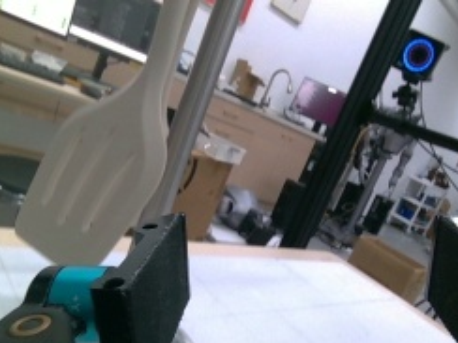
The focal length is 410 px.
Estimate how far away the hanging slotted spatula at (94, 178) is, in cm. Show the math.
Physical span: about 12.7 cm
Edge pixels: (45, 254), (176, 53)
Span in pixels = sqrt((176 - 45)^2 + (254 - 53)^2) = 240 px
Depth = focal length * physical span / span in pixels = 410 * 12.7 / 240 = 21.7 cm
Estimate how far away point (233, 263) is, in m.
0.57
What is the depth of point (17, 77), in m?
1.28
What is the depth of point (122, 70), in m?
2.18
